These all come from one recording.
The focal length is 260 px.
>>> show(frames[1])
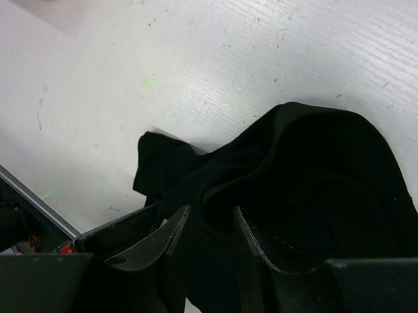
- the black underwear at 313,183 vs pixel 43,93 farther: Pixel 43,93
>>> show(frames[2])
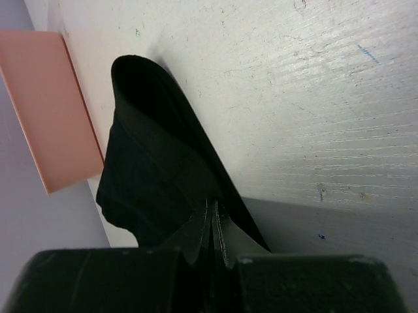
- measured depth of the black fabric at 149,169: 8.1 inches
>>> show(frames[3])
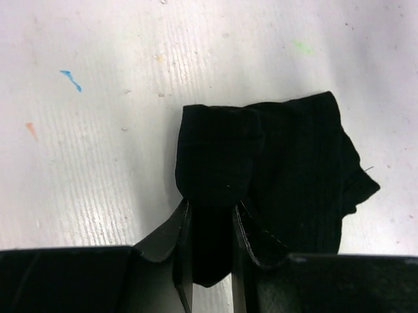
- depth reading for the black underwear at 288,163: 6.8 inches
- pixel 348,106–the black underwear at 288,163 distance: 3.0 inches
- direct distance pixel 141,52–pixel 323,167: 5.7 inches
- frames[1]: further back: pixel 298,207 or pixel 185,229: Pixel 298,207
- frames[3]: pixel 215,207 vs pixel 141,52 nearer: Pixel 215,207
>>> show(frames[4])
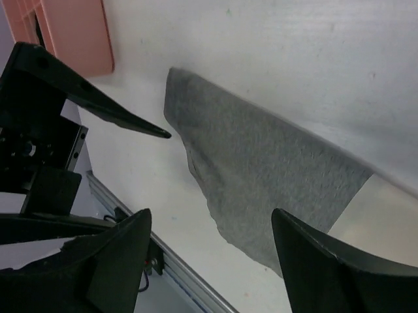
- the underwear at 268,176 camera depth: 9.6 inches
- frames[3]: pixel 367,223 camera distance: 7.7 inches
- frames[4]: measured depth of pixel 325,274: 3.1 inches
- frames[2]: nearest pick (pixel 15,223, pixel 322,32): Pixel 322,32
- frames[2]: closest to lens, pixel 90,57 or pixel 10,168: Pixel 90,57
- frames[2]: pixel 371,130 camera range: 3.0 inches
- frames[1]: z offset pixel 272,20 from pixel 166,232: 3.1 inches
